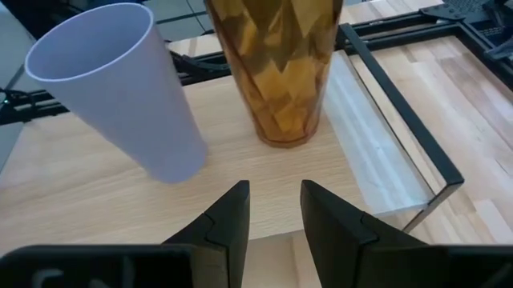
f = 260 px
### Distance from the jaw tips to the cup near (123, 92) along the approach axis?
Roughly 2.1 inches.

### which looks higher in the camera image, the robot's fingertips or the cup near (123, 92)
The cup near (123, 92).

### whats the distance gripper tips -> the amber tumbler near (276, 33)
Roughly 3.6 inches.

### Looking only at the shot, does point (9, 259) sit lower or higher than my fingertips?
Lower.

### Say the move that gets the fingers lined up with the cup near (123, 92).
Left by 3.4 inches, up by 1.3 inches.

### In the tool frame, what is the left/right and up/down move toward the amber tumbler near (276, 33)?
Right by 0.1 inches, up by 2.5 inches.

